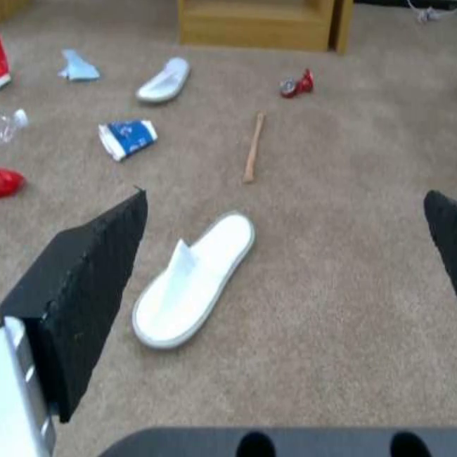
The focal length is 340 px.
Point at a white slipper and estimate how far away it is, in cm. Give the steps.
Pixel: (192, 283)
Opposite edges: (169, 262), (219, 297)
Size in the image = √((219 - 169)² + (297 - 262)²) = 61 px
Actual size ≈ 9.5 cm
Depth = focal length × actual size / size in the image = 340 × 9.5 / 61 = 53.0 cm
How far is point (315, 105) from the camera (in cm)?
103.2
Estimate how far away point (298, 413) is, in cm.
46.3
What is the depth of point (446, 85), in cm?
122.9
